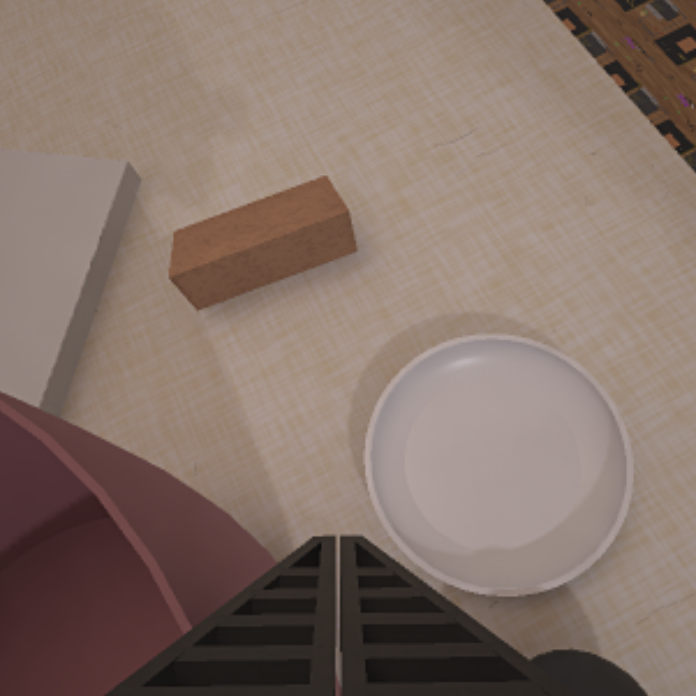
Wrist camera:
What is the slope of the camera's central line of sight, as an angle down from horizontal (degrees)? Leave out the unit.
68
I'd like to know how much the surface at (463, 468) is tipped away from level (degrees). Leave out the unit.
0
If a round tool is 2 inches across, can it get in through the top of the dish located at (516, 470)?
yes
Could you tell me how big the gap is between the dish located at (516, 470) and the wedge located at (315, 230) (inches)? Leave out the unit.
3
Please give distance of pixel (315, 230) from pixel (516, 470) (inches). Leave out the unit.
6
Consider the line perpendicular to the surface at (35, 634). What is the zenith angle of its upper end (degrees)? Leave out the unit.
0
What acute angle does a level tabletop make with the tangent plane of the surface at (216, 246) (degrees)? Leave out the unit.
35
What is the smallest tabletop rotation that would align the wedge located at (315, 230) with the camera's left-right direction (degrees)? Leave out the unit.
19
